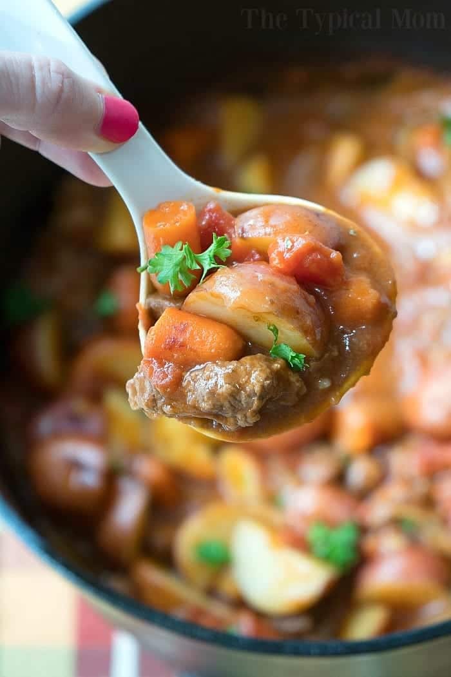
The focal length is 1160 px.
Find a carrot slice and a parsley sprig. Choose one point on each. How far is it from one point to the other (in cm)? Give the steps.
Carrot slice: pixel (191, 340), depth ≈ 32.3 cm
Parsley sprig: pixel (186, 262), depth ≈ 33.0 cm
Difference in the image plane ≈ 2.2 cm
Depth difference = 33.0 - 32.3 = 0.7 cm
Total distance = √(difference in the image plane² + depth difference²) = √(2.2² + 0.7²) = 2.3 cm
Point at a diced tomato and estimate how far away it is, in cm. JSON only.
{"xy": [306, 260], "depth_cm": 33.0}
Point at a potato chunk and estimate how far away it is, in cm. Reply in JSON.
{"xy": [261, 306], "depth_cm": 32.0}
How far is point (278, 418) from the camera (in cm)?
33.2
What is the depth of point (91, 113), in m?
0.341
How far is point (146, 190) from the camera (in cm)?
36.7
